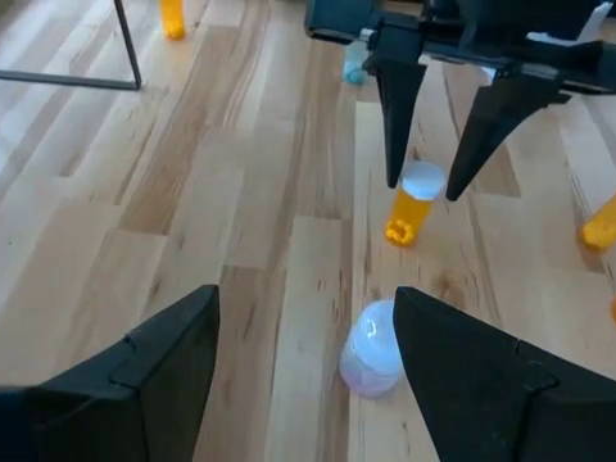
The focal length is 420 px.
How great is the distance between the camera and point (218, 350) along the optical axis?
246 mm

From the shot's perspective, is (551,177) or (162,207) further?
(551,177)

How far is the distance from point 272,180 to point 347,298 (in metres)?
0.114

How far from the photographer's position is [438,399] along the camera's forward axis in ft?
0.282

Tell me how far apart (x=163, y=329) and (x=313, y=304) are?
0.198 m

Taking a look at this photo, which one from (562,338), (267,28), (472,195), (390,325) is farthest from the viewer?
(267,28)

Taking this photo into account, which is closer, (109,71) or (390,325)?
(390,325)

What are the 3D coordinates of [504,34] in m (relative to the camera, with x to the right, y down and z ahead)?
(0.103, -0.103, 0.225)

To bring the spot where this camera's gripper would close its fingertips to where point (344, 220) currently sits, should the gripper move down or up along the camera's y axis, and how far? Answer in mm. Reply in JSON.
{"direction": "up", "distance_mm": 28}

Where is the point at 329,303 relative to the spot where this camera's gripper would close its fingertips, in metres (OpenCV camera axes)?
(0.011, 0.027, 0.161)

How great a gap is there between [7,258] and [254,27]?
34.6cm

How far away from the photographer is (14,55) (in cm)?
40.4

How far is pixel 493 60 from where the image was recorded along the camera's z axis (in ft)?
0.764

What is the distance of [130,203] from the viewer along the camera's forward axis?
305 millimetres

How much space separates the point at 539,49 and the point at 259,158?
0.202 metres

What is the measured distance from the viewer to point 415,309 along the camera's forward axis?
9.4 cm

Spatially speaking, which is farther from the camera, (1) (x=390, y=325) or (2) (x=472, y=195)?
(2) (x=472, y=195)

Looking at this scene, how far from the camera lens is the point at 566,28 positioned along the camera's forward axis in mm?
221

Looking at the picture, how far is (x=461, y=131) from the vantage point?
0.382 metres

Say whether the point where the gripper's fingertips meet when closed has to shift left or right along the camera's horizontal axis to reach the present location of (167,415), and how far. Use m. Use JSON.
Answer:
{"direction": "left", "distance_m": 0.025}

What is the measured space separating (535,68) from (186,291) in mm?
240

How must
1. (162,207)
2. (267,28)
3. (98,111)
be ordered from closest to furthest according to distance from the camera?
1. (162,207)
2. (98,111)
3. (267,28)

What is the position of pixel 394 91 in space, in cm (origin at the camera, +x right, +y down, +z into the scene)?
(4.9, -8.0, 24.3)

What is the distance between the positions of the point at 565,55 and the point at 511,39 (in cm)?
3.1

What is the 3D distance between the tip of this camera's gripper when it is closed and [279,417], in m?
0.145

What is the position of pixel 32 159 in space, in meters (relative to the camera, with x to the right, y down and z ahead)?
(-0.226, -0.058, 0.323)

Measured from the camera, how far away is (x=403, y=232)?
0.963 feet
